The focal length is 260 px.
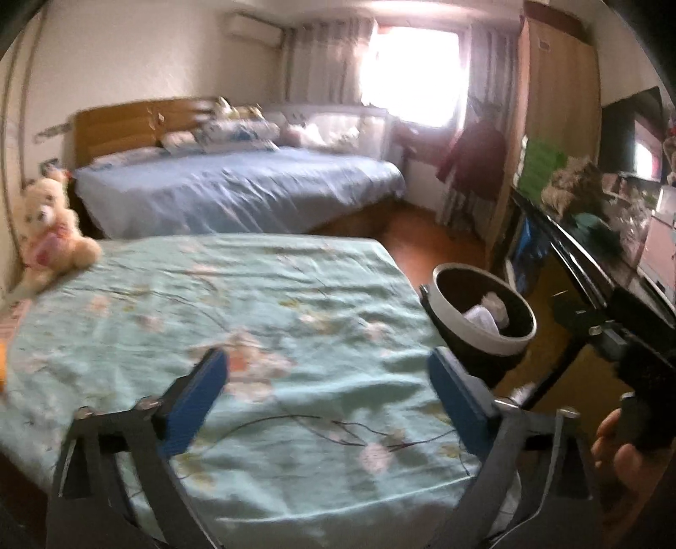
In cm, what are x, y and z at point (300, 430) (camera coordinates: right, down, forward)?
(-2.2, 13.4, 20.1)

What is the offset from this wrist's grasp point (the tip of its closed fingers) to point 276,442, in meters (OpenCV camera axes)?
(-0.041, 0.105, 0.057)

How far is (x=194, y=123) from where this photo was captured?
2.181m

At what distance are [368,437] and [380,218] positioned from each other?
1.714 metres

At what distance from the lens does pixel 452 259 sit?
1745mm

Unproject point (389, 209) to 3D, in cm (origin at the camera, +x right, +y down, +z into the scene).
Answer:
(47.9, -51.0, 187.6)

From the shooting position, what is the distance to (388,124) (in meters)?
1.737

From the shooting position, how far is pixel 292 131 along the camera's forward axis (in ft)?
7.109

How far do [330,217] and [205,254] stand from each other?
0.748 metres

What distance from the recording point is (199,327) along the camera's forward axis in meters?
0.296

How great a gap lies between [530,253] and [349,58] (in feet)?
9.139

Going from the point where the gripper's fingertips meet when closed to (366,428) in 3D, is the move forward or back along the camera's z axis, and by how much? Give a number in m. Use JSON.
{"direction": "forward", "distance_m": 0.077}

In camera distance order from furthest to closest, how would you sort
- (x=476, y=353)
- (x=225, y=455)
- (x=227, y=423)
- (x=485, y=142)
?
(x=485, y=142) > (x=476, y=353) > (x=227, y=423) > (x=225, y=455)

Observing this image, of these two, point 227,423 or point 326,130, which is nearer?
point 227,423

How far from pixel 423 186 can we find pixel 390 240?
109.2cm

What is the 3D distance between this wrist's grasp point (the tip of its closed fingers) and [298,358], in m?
0.159

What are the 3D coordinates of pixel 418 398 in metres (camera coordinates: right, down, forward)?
(0.096, 0.126, 0.240)

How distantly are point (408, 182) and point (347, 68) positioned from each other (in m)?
1.516

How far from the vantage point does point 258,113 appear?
1.724 metres

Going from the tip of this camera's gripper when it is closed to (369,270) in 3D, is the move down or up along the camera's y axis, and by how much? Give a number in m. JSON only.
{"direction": "up", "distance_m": 0.047}

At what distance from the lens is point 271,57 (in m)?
2.553

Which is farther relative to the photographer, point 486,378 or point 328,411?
point 486,378

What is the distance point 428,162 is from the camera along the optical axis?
238.1 cm

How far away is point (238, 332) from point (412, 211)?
103.72 inches

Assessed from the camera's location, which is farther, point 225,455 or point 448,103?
point 448,103

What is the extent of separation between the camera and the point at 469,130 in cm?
165.3

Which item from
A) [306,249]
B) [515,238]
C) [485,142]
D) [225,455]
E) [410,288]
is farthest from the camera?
[485,142]
